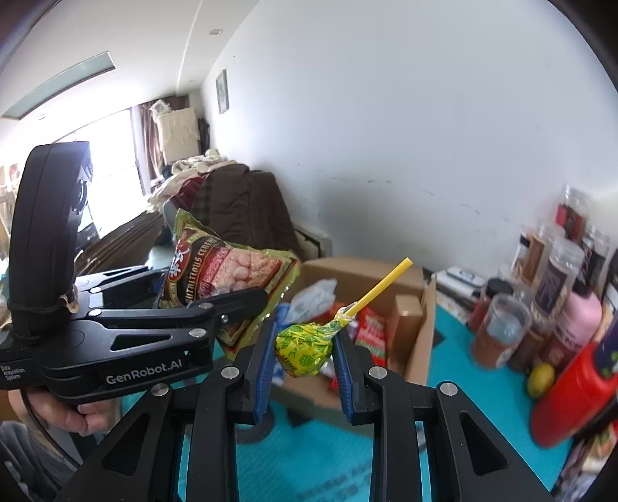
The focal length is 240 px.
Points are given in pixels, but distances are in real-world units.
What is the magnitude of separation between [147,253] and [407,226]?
1.24 m

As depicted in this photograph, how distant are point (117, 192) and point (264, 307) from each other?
3.85 m

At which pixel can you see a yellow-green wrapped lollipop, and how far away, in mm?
(303,344), 100 mm

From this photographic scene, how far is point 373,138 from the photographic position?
59.6cm

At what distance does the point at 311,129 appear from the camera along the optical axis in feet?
2.67

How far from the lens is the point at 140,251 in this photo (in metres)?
0.92

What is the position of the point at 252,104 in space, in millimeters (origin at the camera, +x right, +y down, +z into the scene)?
(-317, -964, 1180)

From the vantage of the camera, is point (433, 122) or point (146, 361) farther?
point (433, 122)

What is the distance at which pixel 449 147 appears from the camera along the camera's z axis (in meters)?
0.41

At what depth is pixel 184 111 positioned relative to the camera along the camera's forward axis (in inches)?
84.16

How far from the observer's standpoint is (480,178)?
0.38 metres

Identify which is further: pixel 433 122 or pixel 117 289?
pixel 433 122

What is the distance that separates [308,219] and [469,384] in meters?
0.92

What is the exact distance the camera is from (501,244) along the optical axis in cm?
37.8

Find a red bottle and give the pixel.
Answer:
(572, 398)

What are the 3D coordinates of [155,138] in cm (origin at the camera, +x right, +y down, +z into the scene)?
(-195.5, -164.8, 235.3)

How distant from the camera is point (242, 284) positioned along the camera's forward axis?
0.461ft

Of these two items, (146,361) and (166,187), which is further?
(166,187)

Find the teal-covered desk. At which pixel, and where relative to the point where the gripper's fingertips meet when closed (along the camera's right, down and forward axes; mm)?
(456, 371), offset (246, 138, 172)

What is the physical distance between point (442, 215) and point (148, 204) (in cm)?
198.7
